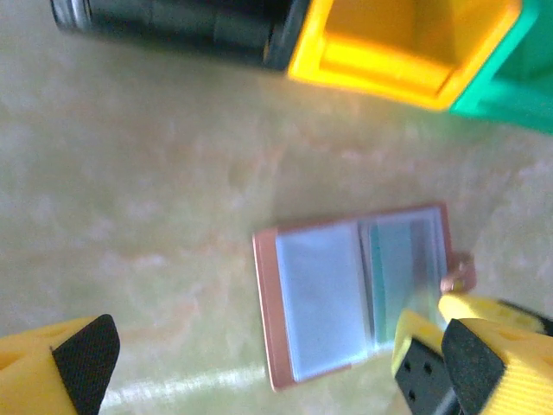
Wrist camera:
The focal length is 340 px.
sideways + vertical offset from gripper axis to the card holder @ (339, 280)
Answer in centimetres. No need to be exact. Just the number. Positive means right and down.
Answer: 4, 8
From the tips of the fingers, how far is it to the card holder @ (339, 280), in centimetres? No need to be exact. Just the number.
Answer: 14
